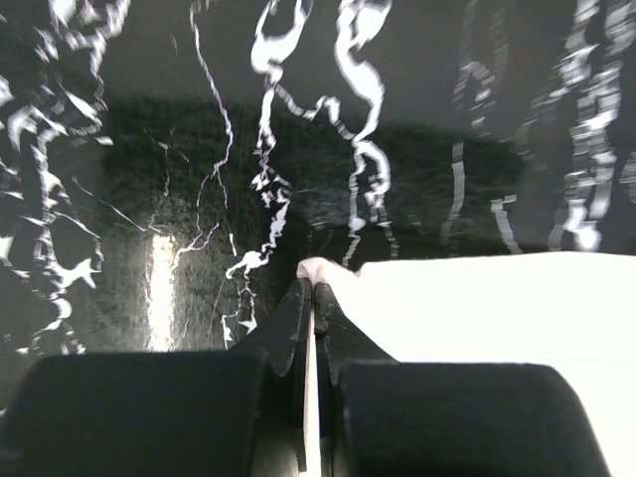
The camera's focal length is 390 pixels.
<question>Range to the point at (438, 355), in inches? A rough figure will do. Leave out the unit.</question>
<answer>9</answer>
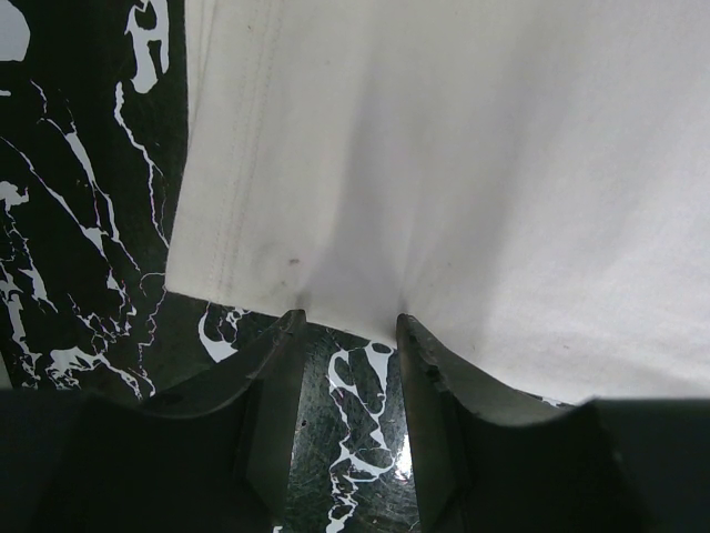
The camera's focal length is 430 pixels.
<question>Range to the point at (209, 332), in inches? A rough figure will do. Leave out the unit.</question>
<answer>7</answer>
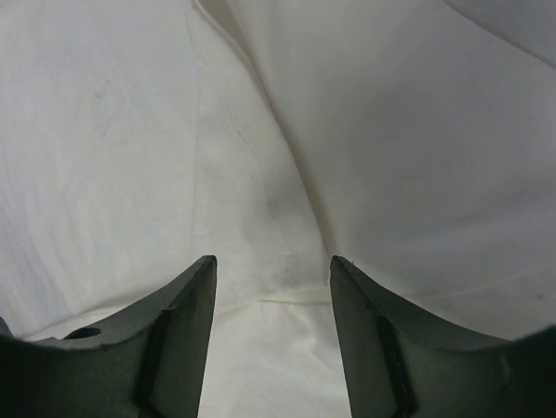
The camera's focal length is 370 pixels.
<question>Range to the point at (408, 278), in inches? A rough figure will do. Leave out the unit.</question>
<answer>6</answer>
